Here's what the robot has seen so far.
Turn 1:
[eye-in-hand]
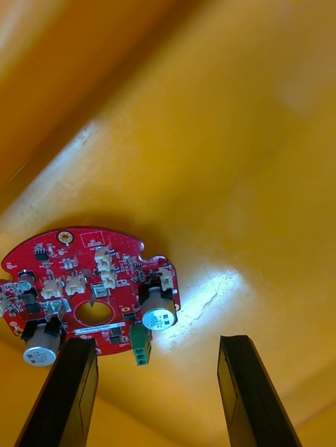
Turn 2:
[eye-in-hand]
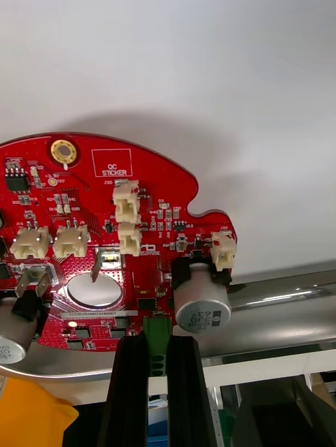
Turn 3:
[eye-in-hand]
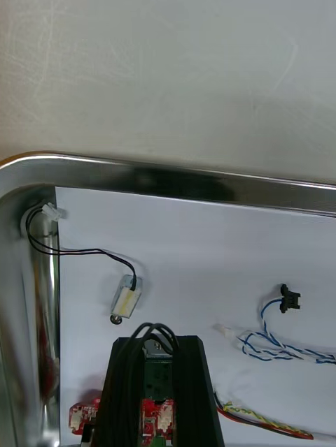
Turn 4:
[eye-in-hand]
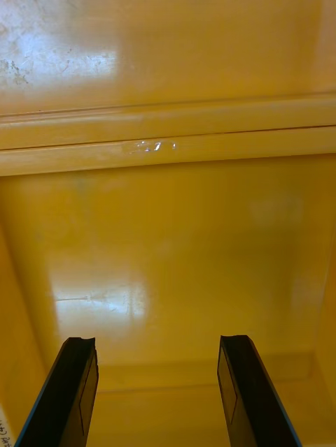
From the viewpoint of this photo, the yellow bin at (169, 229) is twenty-five centimetres away.
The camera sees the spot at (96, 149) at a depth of sixteen centimetres.
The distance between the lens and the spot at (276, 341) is twenty-nine centimetres.
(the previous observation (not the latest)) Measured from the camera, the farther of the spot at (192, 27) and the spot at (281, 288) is the spot at (281, 288).
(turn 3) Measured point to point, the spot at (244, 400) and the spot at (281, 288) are ten centimetres apart.
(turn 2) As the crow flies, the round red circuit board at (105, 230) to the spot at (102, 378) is nine centimetres.
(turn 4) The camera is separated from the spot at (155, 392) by thirty-two centimetres.
